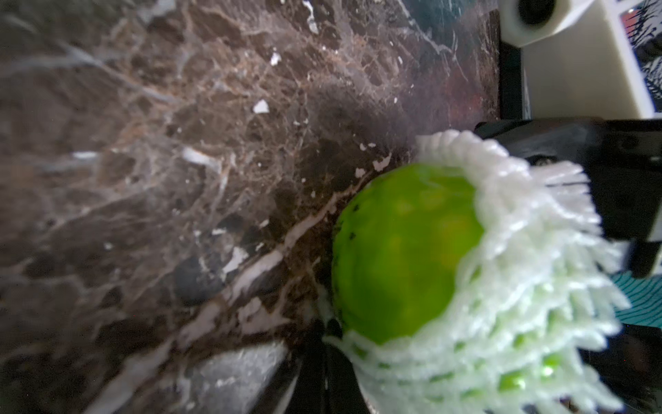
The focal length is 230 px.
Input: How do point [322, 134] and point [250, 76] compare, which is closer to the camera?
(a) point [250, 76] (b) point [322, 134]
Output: (a)
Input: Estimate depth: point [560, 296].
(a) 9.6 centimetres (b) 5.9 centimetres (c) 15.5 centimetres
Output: (b)
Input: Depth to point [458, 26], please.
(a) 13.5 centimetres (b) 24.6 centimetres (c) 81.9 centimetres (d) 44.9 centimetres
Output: (b)
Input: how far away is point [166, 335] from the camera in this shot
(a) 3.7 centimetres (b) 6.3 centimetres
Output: (b)
